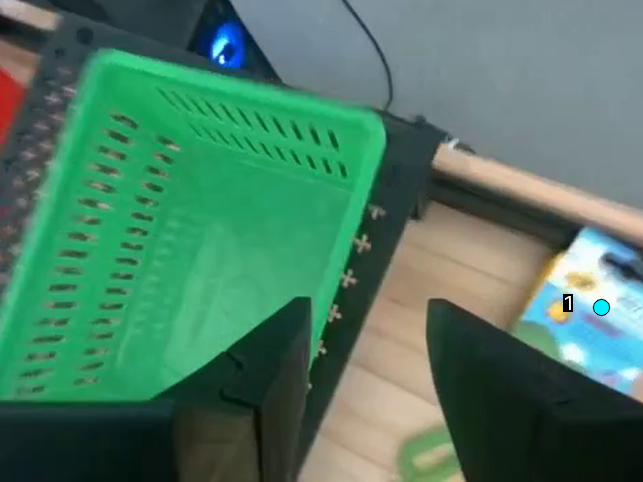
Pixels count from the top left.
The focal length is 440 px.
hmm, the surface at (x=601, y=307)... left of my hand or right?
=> Right, no doubt.
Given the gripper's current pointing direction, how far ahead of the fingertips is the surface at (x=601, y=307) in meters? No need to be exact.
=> Around 0.14 metres to go.
